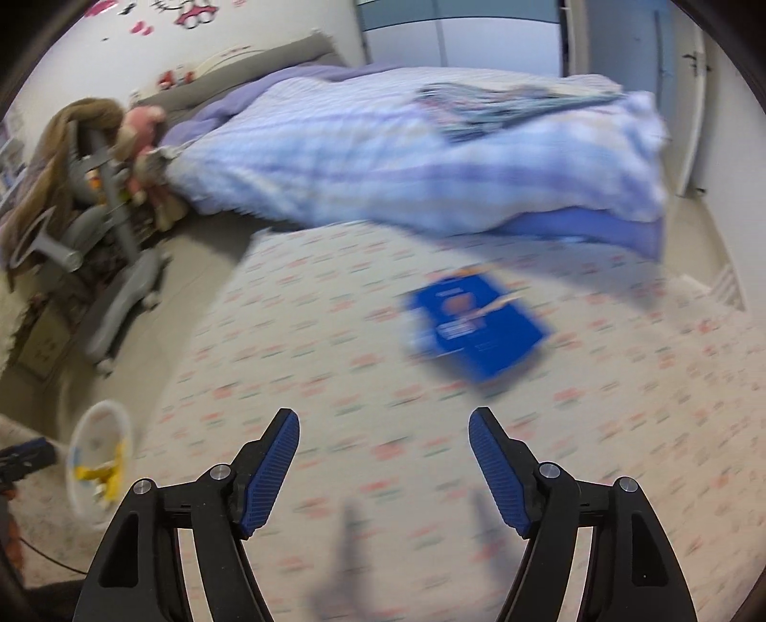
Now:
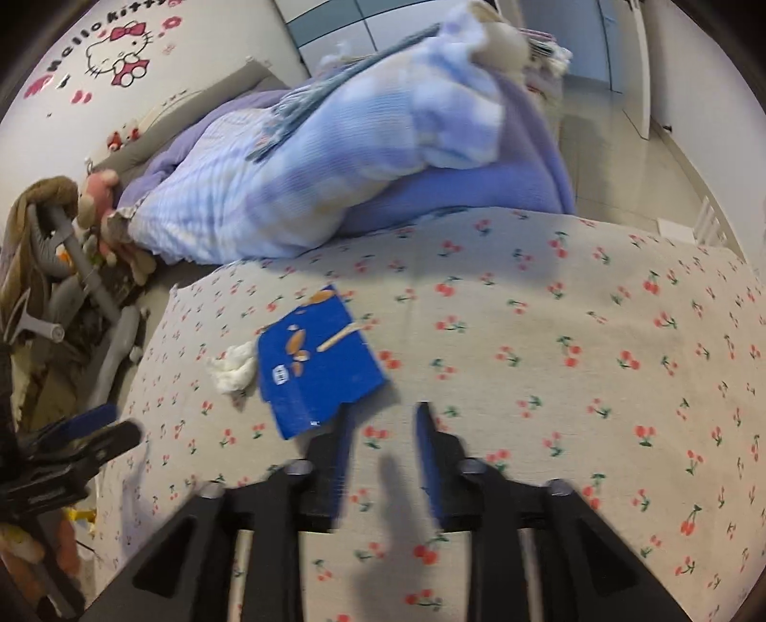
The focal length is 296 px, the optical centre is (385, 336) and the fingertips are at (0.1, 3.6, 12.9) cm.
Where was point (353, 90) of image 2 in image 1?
[578, 129]
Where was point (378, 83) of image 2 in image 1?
[597, 136]
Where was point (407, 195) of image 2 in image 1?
[566, 218]
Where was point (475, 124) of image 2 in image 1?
[650, 197]
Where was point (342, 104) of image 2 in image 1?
[569, 136]
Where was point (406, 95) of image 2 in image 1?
[615, 157]
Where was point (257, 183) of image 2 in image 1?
[458, 159]
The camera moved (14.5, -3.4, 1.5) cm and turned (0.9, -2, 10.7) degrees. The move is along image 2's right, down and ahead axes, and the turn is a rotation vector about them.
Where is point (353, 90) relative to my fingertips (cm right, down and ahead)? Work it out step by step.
In image 1: (578, 129)
Lens distortion: too large to triangulate
Estimated depth ~ 13.6 cm
Right of the camera ~ -2.0 cm
Down from the camera ~ -15.4 cm
From the fingertips = (right, down, depth) - fingertips = (-2.0, -15.4, 13.6) - (0.1, 3.6, 12.9) = (-2.1, -19.0, 0.7) cm
Between the fingers? no
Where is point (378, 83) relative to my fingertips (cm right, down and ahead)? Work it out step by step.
In image 1: (597, 136)
Lens distortion: too large to triangulate
Estimated depth ~ 12.8 cm
Right of the camera ~ -0.4 cm
Down from the camera ~ -15.1 cm
From the fingertips = (right, down, depth) - fingertips = (-0.4, -15.1, 12.8) - (0.1, 3.6, 12.9) = (-0.5, -18.7, -0.1) cm
Between the fingers? no
